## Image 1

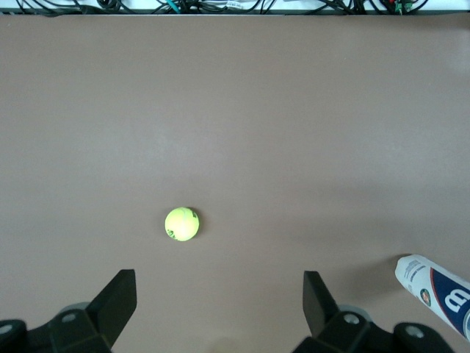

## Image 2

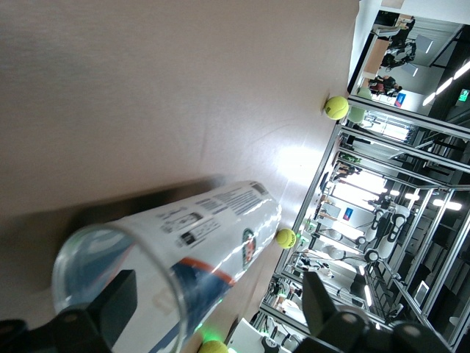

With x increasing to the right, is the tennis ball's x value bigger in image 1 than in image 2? no
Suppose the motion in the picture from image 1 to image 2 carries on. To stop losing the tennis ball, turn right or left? right
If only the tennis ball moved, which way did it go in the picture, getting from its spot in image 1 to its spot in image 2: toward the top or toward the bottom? toward the top
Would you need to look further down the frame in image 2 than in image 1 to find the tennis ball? no
